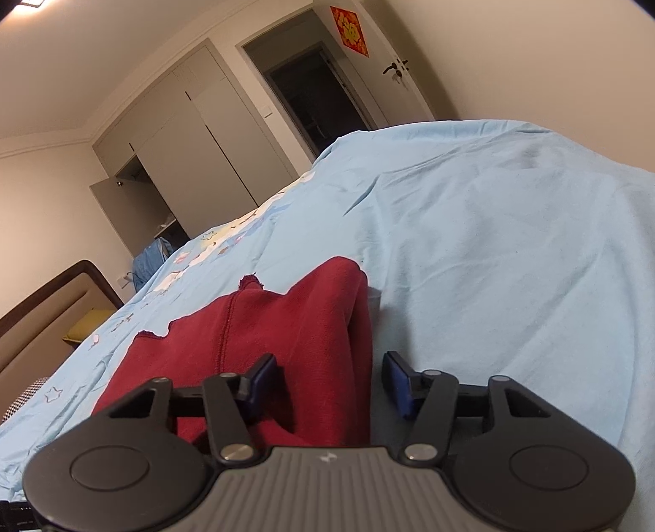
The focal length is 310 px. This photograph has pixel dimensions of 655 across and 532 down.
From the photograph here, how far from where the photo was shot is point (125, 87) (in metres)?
2.52

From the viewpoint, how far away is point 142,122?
2695mm

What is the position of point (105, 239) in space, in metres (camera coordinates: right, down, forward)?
(-2.234, -0.291, 2.560)

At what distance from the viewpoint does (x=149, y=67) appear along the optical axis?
2455 millimetres

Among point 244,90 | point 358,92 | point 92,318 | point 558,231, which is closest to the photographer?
point 558,231

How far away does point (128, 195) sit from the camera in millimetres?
3104

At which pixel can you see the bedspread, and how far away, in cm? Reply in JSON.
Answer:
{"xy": [495, 268], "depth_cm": 15.9}

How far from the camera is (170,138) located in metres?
2.77

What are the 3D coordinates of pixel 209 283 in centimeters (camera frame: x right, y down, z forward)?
(-23.1, 3.3, 58.0)

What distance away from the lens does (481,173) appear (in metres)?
0.27

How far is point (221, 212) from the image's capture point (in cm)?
306.0

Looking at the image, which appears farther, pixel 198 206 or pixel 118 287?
pixel 198 206

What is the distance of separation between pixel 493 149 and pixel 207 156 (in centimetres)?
306.3

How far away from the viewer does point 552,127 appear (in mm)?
1216

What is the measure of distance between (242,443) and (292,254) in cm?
36.3

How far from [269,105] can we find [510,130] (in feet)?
9.31

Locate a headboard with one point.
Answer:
[39,314]

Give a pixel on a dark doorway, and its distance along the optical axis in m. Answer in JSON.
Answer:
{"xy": [318, 99], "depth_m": 4.125}

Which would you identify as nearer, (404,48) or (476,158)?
(476,158)

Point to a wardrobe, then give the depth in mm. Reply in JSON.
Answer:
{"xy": [191, 141], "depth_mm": 2791}

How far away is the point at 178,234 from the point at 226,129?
1.29 m

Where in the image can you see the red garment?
(283, 331)
